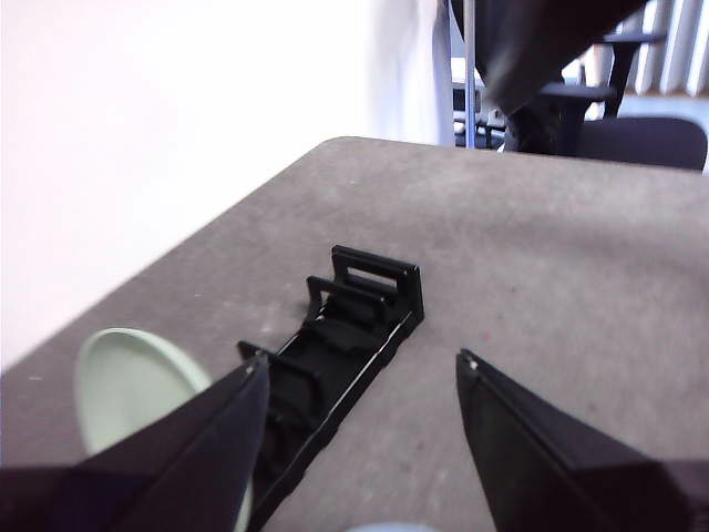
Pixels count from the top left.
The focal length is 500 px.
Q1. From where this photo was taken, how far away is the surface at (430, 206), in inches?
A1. About 31.5 inches

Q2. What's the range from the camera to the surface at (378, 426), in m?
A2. About 0.487 meters

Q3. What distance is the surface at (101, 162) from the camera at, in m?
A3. About 0.675 meters

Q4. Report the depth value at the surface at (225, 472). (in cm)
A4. About 10.0 centimeters

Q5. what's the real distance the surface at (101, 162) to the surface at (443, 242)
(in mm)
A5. About 478 millimeters

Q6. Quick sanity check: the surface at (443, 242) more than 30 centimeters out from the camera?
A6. Yes

